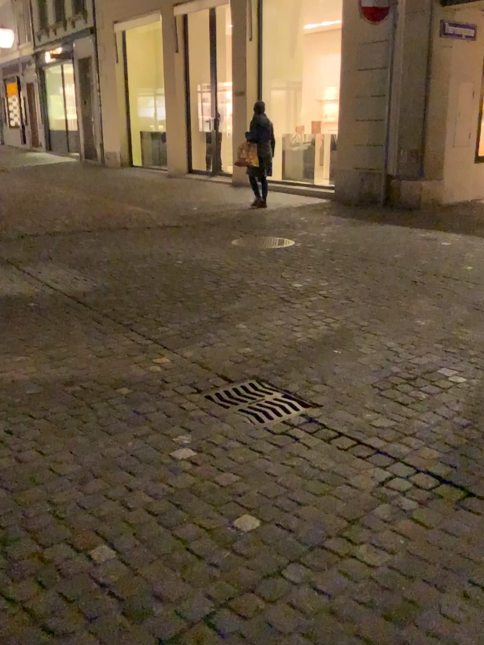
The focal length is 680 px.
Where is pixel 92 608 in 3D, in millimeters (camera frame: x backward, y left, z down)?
(-1876, 412, 788)

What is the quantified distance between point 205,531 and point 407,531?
2.21 ft

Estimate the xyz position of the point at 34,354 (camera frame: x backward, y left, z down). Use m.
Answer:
(-3.97, 1.20, 0.19)

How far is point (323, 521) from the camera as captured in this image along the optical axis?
2.31 meters

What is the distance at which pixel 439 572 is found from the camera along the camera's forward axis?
2037 millimetres

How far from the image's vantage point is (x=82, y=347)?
4.09 m

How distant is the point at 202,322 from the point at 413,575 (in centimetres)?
278

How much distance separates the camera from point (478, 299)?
4945 millimetres

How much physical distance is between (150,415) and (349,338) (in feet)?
5.07

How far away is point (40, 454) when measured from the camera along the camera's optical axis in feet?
9.15

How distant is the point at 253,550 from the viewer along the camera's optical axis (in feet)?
7.06

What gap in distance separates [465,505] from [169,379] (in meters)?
1.73

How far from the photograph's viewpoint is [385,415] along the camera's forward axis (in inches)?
125

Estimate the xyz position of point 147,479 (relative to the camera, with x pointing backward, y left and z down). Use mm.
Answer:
(-2595, 361, 600)

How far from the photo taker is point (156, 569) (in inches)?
80.6

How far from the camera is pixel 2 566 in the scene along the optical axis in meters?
2.06
